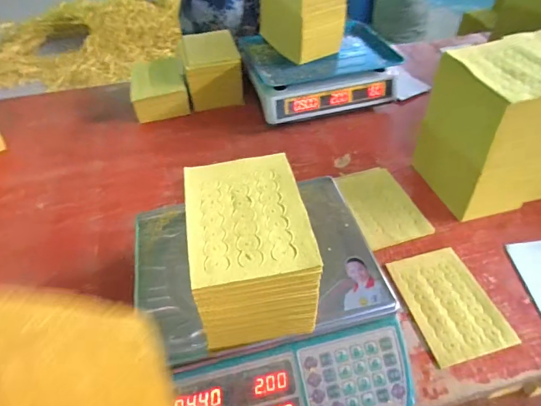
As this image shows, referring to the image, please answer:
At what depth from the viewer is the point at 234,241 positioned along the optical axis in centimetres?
34.6

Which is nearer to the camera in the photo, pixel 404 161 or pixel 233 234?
pixel 233 234

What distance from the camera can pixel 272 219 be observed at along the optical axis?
0.363 m

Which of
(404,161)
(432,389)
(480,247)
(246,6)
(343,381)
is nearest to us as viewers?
(343,381)

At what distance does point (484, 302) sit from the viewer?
512 mm

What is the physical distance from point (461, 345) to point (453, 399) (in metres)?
0.068

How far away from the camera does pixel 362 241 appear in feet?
1.556

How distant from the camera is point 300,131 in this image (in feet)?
2.585

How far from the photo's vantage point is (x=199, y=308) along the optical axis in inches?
13.08

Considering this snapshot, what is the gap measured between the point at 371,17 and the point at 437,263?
250.1cm

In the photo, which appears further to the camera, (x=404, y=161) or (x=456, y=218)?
(x=404, y=161)

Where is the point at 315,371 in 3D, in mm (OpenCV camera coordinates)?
(49, 187, 402)

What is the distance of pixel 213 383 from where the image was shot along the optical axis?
387 millimetres

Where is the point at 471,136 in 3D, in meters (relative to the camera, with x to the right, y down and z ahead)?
(0.305, -0.100, 0.550)

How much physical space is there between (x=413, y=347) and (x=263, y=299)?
0.254m

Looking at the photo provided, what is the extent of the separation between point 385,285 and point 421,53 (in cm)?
84.1

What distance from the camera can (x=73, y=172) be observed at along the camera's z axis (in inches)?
28.95

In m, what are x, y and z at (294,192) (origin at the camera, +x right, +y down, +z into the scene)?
(0.026, -0.011, 0.386)

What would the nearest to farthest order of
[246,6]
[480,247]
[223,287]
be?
1. [223,287]
2. [480,247]
3. [246,6]

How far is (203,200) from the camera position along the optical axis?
15.08 inches

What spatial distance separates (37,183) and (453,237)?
2.555 feet

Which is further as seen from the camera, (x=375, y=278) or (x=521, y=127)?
(x=521, y=127)

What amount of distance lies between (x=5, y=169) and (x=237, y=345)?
655mm
